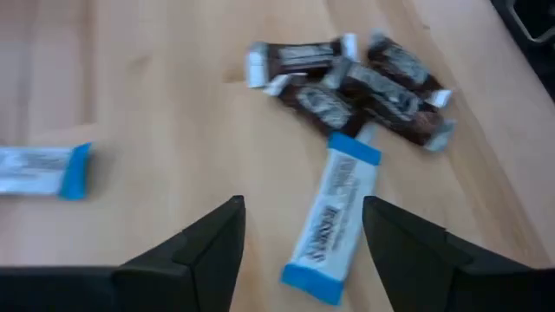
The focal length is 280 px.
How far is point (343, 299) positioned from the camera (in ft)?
0.51

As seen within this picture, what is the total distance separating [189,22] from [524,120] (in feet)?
0.84

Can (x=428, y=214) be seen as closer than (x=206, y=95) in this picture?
Yes

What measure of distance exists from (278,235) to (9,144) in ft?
0.59

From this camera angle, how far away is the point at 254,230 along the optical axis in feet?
0.54

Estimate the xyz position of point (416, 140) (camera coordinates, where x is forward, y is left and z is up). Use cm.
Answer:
(18.3, -8.9, 1.2)

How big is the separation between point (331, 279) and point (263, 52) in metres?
0.15

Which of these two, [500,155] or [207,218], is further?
[500,155]

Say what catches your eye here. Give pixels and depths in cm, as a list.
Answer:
- blue-and-white bar (334,216): 16.1 cm

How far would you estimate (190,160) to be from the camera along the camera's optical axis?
17.7 cm

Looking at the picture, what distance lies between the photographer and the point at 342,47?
198mm

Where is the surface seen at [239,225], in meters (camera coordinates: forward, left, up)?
(0.093, 0.013, -0.022)

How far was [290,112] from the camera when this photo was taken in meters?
0.19

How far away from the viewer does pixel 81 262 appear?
0.15 m

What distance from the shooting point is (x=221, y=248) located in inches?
2.95

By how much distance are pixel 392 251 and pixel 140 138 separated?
0.16 metres

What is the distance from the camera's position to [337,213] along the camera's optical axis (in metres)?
0.16

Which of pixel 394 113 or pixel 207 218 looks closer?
pixel 207 218
